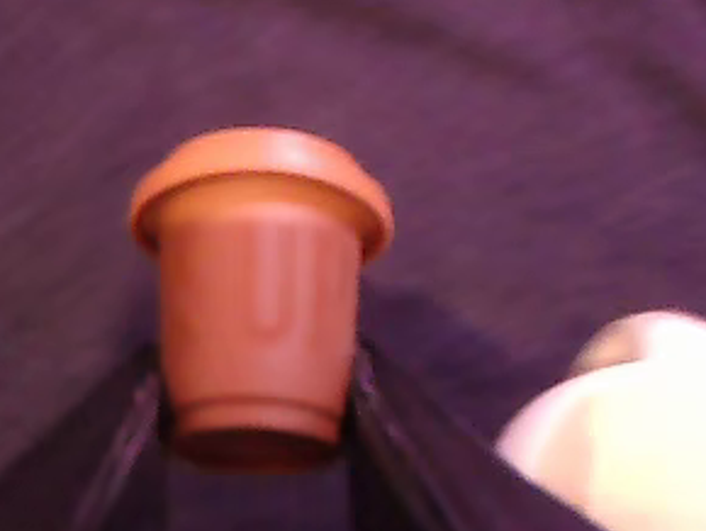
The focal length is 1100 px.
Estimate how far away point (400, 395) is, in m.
0.111
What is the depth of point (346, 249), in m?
0.121
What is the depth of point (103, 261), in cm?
26.6
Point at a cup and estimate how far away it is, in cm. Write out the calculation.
Position in the image: (261, 222)
Endpoints: (261, 130), (261, 471)
Span in the image = 471 - 130 = 341 px
Actual span: about 3.7 cm
Distance from the camera = focal length * actual span / span in the image = 1100 * 3.7 / 341 = 11.9 cm
